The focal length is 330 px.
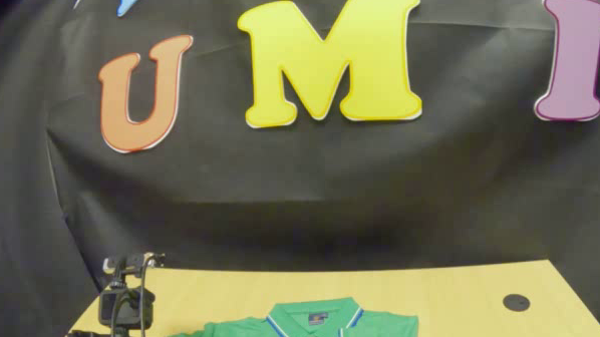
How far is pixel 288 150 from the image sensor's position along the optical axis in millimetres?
644

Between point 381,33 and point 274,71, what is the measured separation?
0.21 m

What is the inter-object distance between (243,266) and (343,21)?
652mm

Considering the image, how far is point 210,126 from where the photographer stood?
677 mm

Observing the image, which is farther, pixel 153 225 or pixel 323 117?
pixel 153 225

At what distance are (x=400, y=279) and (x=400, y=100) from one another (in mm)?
402

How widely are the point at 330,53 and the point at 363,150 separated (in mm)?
222

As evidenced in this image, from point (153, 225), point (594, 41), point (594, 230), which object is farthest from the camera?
point (153, 225)

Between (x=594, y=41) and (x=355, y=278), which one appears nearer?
(x=594, y=41)

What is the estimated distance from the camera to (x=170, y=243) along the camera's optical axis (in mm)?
811

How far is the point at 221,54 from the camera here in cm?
63.6

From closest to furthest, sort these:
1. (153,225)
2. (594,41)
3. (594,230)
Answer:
(594,41) → (594,230) → (153,225)

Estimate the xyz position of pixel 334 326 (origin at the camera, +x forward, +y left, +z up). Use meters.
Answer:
(0.479, -0.044, -0.295)

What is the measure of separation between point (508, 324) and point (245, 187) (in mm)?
599

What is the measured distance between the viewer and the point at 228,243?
754mm

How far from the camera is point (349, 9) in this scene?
20.99 inches

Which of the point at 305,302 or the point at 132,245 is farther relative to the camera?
the point at 132,245

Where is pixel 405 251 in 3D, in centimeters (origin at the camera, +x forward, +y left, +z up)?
(64.2, -22.4, -20.0)

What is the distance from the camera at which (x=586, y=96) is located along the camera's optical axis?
410 millimetres

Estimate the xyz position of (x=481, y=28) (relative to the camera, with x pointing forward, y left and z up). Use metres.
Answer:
(0.462, -0.284, 0.304)

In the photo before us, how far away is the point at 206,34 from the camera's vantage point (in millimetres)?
639

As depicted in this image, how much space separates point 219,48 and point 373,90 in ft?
1.14

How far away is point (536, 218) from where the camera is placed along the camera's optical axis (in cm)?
53.1
